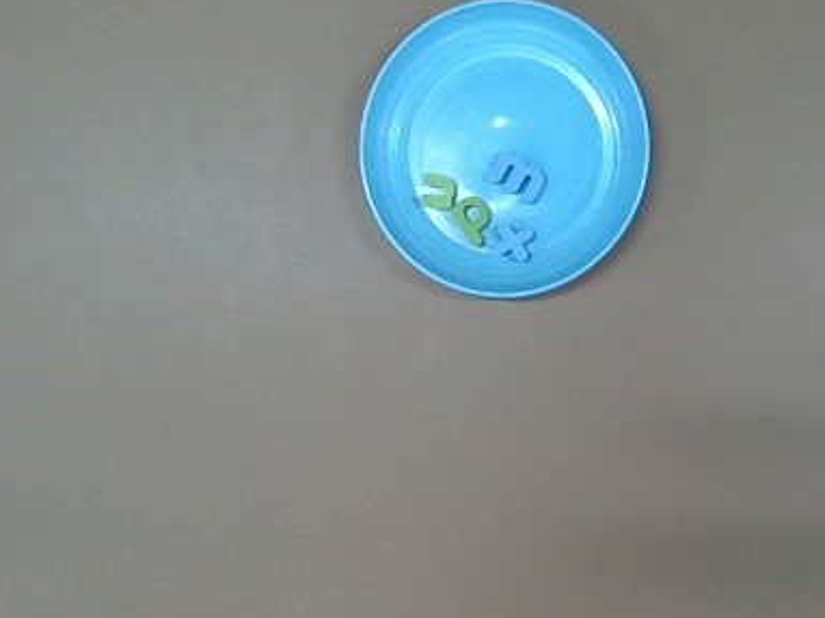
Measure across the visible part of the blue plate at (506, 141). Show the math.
Physical size ≈ 19.8 cm
Edge pixels: (361, 148), (648, 148)
Apparent size = 648 - 361 = 287 px
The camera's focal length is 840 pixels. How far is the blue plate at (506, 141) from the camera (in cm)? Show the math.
Distance from the camera = focal length × physical size / apparent size = 840 × 19.8 / 287 = 58.0 cm
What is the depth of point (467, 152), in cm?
59.2
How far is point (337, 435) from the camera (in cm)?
62.6
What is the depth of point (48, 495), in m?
0.637
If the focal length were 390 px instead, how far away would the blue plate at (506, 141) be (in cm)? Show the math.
Distance from the camera = focal length × physical size / apparent size = 390 × 19.8 / 287 = 26.9 cm
